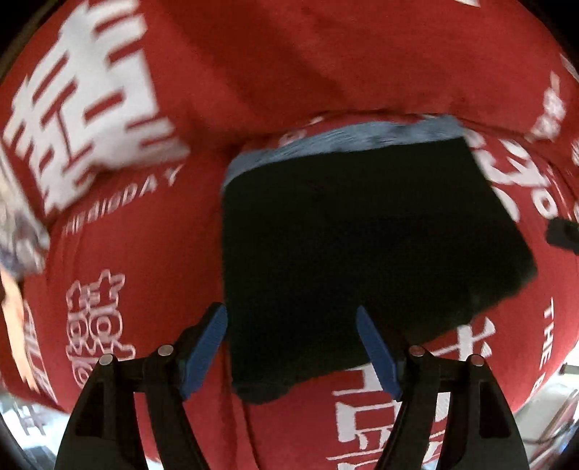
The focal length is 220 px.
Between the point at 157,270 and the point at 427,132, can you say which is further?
the point at 157,270

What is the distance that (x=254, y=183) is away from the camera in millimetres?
170

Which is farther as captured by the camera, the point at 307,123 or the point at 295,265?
the point at 307,123

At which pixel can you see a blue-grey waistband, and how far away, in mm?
(344, 139), 169 mm

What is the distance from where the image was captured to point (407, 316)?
0.128 metres

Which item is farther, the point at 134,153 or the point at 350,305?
the point at 134,153

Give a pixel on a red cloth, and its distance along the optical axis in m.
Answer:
(290, 72), 0.185 m

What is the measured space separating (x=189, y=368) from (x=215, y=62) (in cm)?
25.7

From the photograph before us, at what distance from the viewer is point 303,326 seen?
0.133m

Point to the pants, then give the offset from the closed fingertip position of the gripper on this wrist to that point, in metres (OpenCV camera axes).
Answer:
[362,253], offset (0.048, -0.030, 0.013)

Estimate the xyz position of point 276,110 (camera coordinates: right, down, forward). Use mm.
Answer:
(-18, -166, 236)

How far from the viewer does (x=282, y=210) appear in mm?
159

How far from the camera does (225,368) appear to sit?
0.656 ft

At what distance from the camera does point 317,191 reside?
15.8cm

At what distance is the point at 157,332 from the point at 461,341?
12.88 inches

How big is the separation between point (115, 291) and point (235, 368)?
8.24 inches

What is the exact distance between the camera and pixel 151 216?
0.251 meters

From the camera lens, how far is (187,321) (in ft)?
0.698

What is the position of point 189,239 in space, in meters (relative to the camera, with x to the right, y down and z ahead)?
(-0.120, -0.008, 0.243)

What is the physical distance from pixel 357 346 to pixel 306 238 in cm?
7.9
